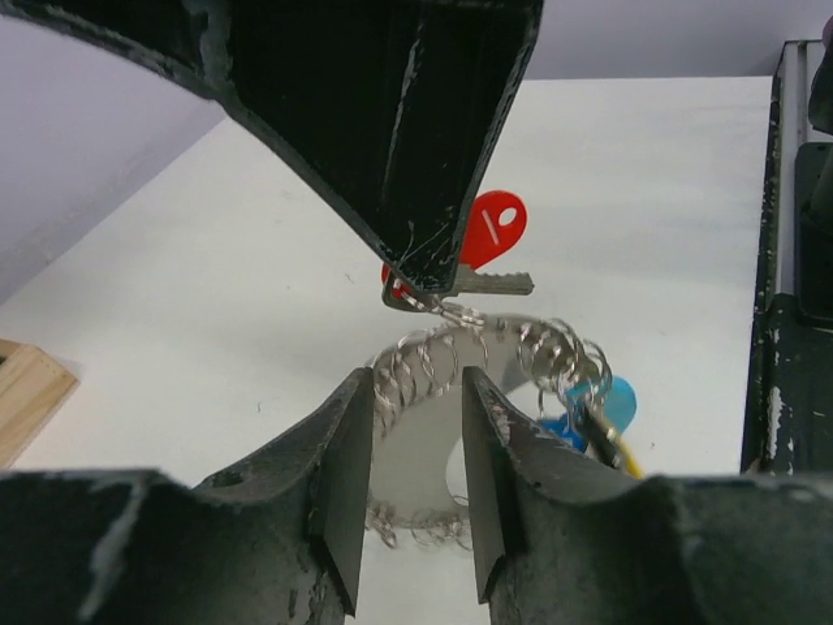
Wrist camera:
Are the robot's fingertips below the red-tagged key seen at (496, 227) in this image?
yes
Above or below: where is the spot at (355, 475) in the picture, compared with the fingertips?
below
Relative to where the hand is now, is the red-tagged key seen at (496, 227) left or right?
right
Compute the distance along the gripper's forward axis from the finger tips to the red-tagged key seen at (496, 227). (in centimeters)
about 3.7 cm
